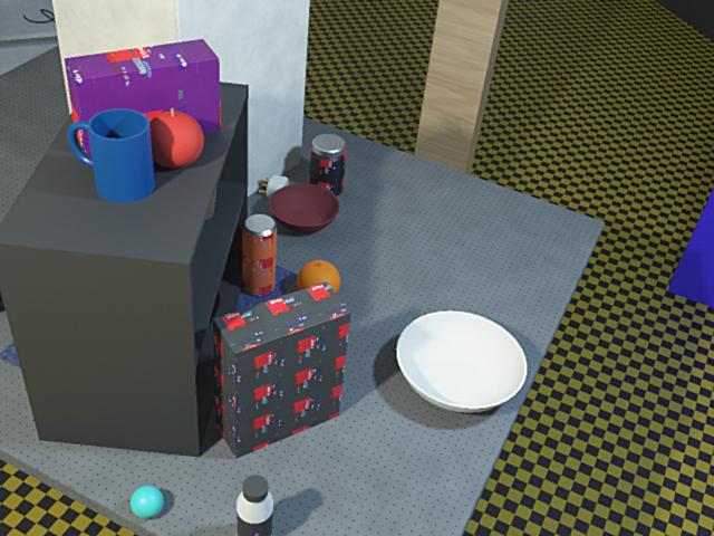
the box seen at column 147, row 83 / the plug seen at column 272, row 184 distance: 2 feet.
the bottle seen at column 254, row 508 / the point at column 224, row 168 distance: 2 feet.
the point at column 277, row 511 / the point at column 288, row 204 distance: 2 feet.
